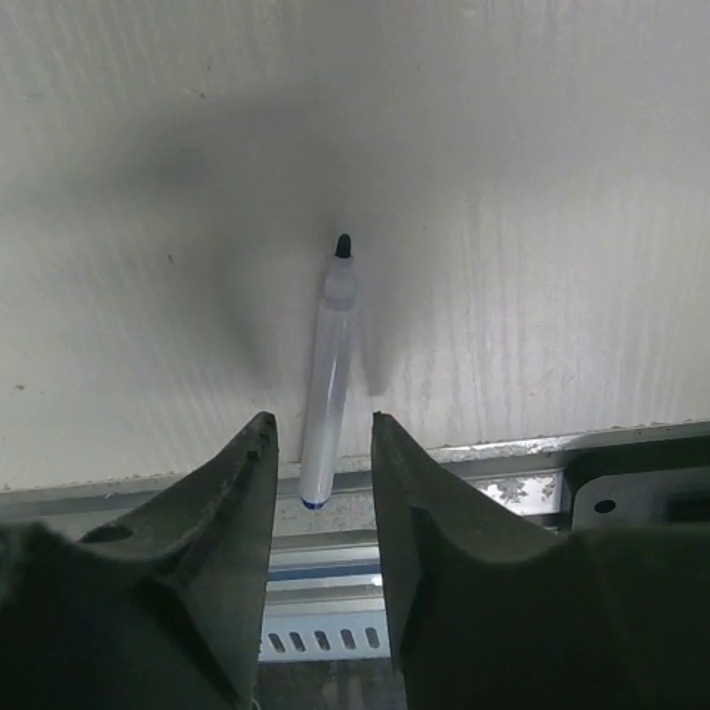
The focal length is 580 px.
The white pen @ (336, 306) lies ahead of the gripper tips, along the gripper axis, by 2 cm.
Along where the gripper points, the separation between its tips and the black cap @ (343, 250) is 2 cm.
